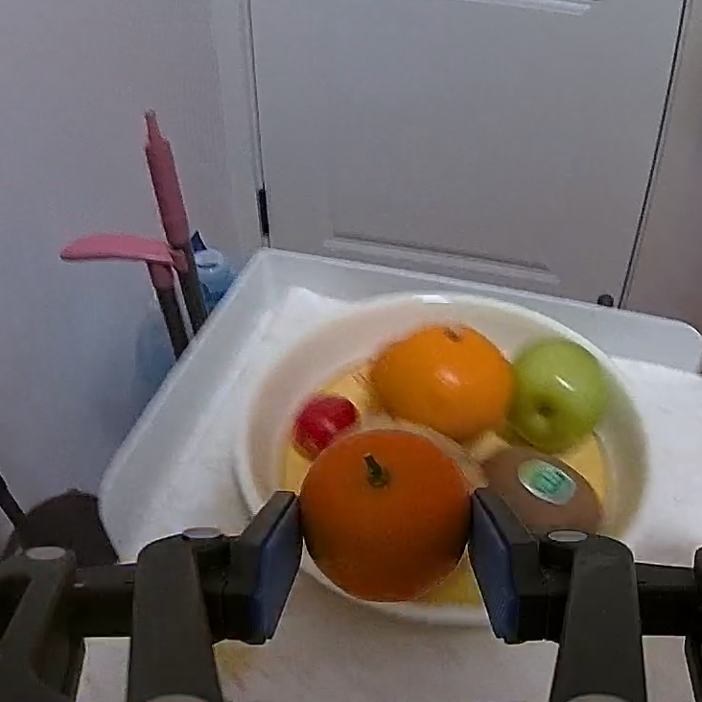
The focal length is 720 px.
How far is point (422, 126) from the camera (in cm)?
126.8
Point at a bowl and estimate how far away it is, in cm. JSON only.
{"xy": [340, 344], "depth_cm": 38.7}
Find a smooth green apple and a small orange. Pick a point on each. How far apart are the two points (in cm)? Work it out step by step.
Smooth green apple: at (559, 401), depth ~ 32.8 cm
Small orange: at (384, 501), depth ~ 13.7 cm
Offset across the image ~ 8.1 cm
Depth offset = 32.8 - 13.7 = 19.1 cm
Distance = sqrt(offset across the image**2 + depth offset**2) = sqrt(8.1**2 + 19.1**2) = 20.7 cm
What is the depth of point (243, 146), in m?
1.370
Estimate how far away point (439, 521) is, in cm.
13.8
